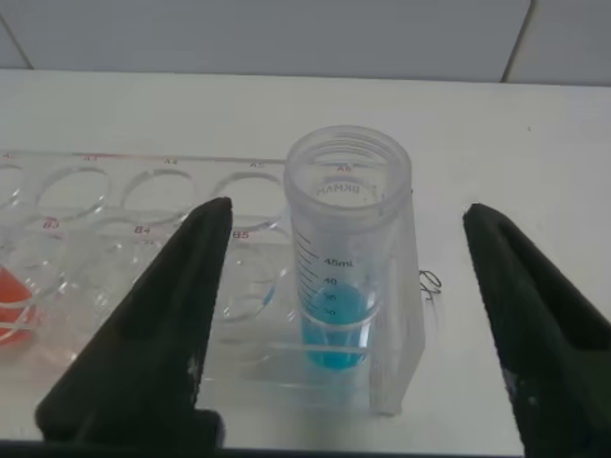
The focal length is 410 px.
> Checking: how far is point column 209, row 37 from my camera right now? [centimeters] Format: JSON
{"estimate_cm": 32.1}
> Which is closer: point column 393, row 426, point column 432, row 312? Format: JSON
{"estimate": "point column 393, row 426"}
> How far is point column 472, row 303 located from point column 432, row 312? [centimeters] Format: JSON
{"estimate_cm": 2.2}
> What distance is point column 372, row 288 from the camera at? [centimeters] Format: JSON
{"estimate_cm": 12.2}
